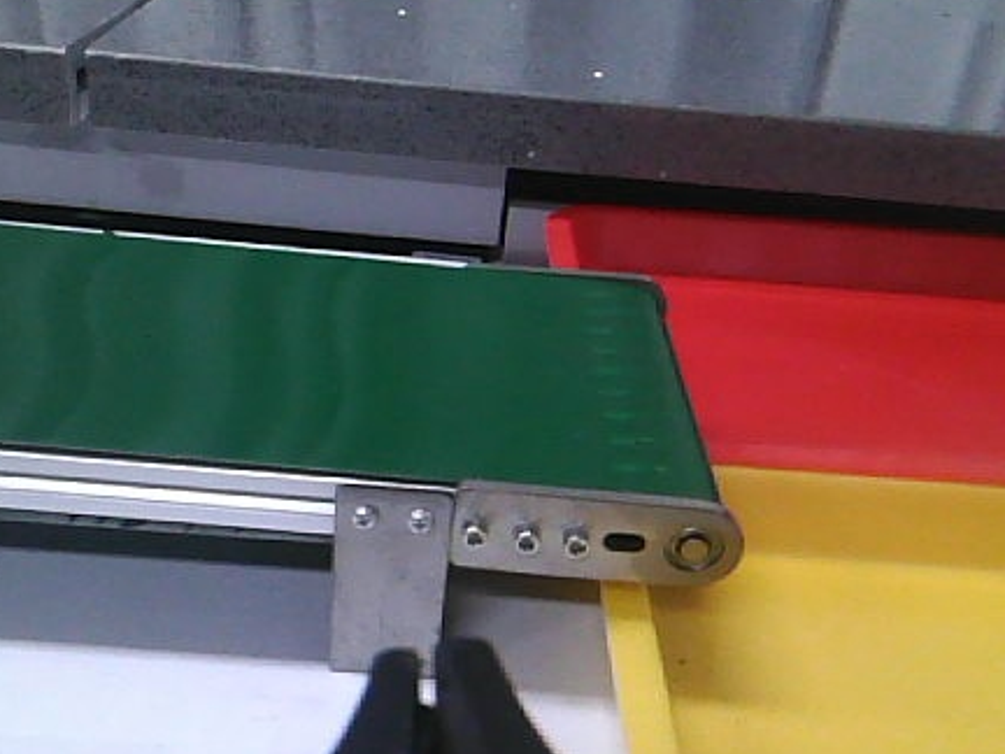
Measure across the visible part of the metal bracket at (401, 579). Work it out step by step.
True size: about 3.3 cm
Opposite edges: (332, 576), (446, 581)
Size in the image = sqrt((446 - 332)^2 + (581 - 576)^2) = 114 px
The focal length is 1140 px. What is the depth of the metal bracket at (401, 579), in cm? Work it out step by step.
Distance = focal length * true size / size in the image = 1140 * 3.3 / 114 = 33.0 cm
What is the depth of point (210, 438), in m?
0.330
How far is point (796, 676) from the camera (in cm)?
35.9
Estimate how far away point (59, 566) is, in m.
0.386
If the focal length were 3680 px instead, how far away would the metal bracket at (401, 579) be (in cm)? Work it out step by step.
Distance = focal length * true size / size in the image = 3680 * 3.3 / 114 = 106.5 cm
